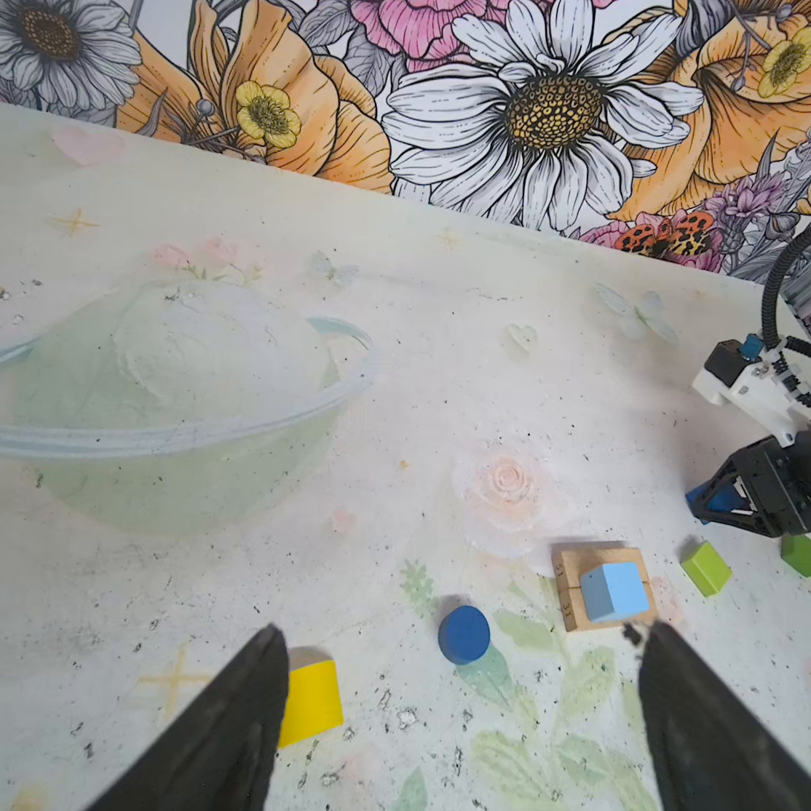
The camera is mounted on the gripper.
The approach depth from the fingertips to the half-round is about 0.098 m.
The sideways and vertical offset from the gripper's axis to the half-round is 0.080 m left and 0.169 m down.
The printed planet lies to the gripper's left.
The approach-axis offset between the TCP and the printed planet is 0.225 m.
